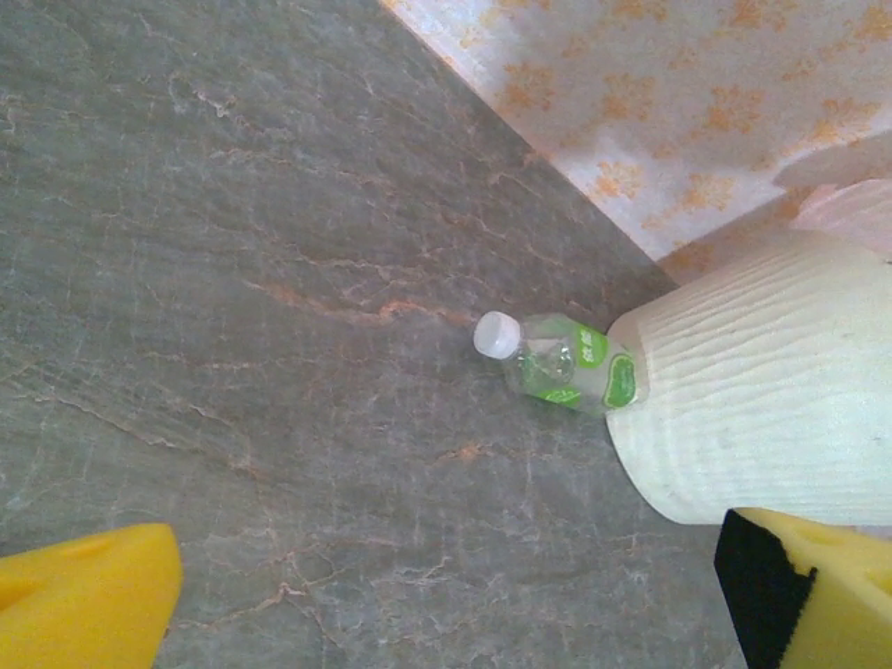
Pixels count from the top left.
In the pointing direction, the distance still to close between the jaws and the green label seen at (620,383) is 0.30 m.
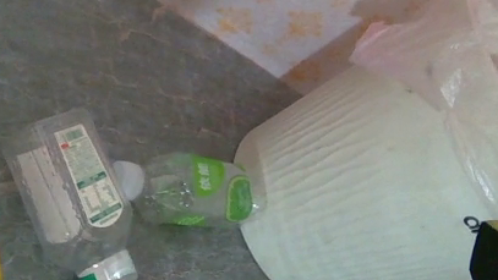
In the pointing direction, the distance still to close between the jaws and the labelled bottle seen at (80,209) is 0.19 m.
